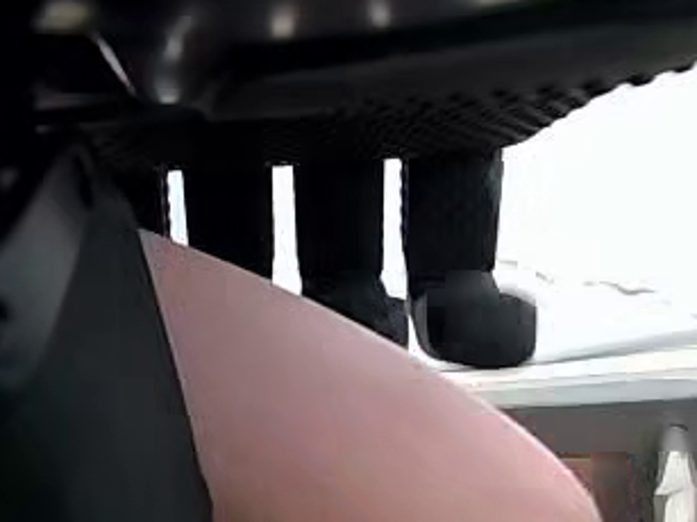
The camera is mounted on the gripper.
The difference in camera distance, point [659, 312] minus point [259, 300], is 234 millimeters.
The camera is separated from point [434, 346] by 125 millimeters.
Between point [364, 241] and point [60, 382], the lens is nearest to point [60, 382].
